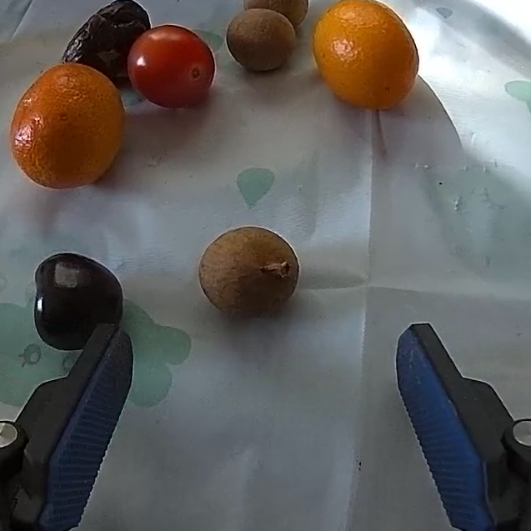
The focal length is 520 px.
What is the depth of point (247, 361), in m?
0.134
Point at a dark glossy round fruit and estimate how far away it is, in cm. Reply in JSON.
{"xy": [78, 302], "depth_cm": 12.7}
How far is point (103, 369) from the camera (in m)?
0.097
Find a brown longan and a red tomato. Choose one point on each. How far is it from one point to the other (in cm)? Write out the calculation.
Brown longan: pixel (249, 270), depth ≈ 12.8 cm
Red tomato: pixel (172, 66), depth ≈ 16.7 cm
Offset across the image ≈ 6.8 cm
Depth offset = 16.7 - 12.8 = 3.9 cm
Total distance = √(offset across the image² + depth offset²) = √(6.8² + 3.9²) = 7.8 cm
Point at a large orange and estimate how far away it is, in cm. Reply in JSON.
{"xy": [68, 127], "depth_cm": 14.4}
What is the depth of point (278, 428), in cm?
12.3
